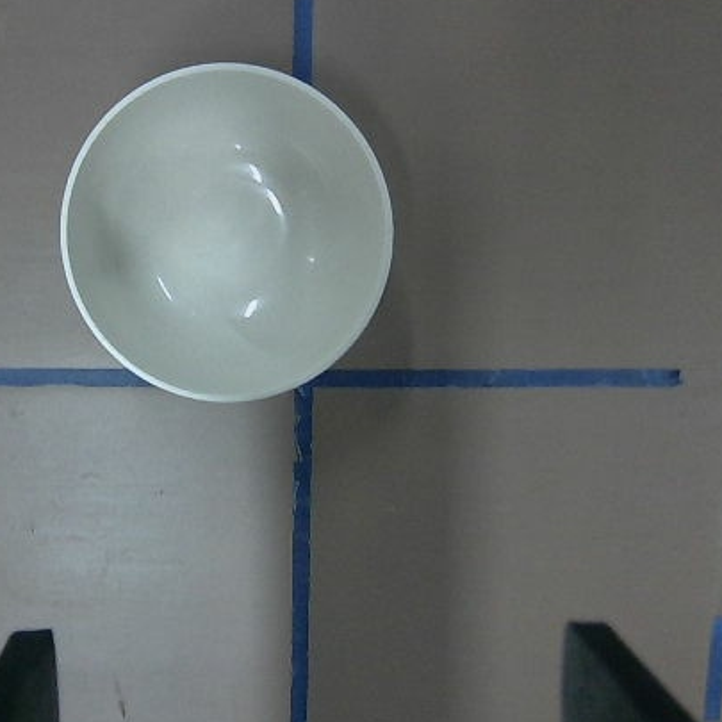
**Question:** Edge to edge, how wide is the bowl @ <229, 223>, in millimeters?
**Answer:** About 150 millimeters.

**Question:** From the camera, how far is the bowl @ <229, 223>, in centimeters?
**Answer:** 44.3 centimeters, roughly.

